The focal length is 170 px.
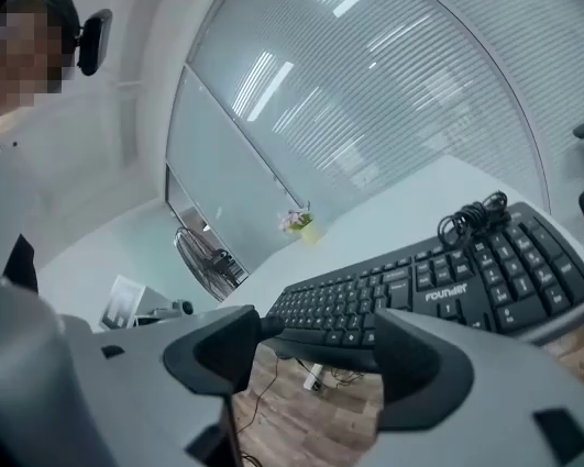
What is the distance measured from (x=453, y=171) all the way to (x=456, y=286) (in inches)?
14.42

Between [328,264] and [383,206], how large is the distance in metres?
0.26

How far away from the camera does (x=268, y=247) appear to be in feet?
4.17

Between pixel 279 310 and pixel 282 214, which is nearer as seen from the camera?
pixel 279 310

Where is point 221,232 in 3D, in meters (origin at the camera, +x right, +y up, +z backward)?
(-0.683, 0.008, -1.577)

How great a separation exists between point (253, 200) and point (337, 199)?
0.58 m

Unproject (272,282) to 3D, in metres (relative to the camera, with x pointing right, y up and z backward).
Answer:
(-0.075, -0.183, -0.607)

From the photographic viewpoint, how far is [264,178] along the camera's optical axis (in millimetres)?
945

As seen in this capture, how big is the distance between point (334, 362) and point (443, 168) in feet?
1.74

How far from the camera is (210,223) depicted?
1619 millimetres

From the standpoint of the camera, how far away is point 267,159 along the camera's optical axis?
0.88 metres

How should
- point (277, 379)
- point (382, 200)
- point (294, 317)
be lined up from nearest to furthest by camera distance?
point (294, 317)
point (382, 200)
point (277, 379)

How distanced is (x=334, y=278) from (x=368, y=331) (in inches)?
5.25

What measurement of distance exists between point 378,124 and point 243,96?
0.73 meters

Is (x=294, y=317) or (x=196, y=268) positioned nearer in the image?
(x=294, y=317)

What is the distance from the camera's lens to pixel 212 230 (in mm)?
1657

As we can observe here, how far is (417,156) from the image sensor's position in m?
0.49

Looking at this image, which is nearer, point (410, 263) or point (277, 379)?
point (410, 263)

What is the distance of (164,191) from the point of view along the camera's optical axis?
2.00 meters

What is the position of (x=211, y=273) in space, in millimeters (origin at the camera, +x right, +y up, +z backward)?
(-647, -318, -1279)

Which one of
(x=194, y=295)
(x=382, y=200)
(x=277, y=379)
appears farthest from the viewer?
(x=194, y=295)

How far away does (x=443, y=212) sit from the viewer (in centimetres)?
21.4

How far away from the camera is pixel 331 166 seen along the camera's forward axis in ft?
2.32
